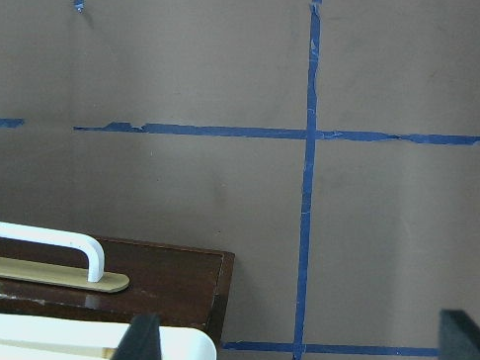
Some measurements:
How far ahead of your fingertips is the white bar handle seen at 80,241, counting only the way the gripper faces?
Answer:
Looks like 175 mm.
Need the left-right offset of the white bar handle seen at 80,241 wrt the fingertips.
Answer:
Roughly 146 mm to the left.
